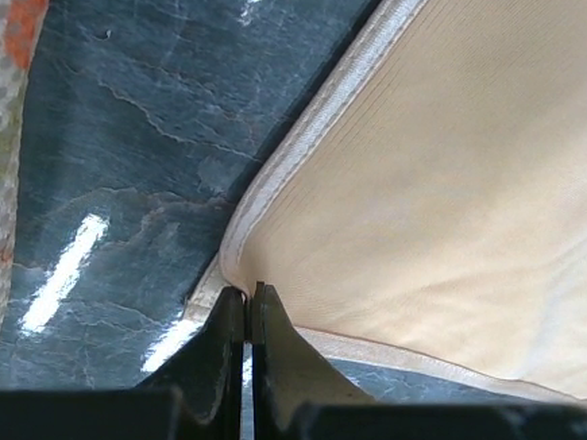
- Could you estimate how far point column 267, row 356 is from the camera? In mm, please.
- 95 mm
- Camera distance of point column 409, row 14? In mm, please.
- 112 mm
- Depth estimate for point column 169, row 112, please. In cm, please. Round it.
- 11 cm
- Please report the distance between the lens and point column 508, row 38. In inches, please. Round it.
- 5 in
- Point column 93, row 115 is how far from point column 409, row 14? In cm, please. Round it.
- 7 cm
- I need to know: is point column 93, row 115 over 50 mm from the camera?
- yes
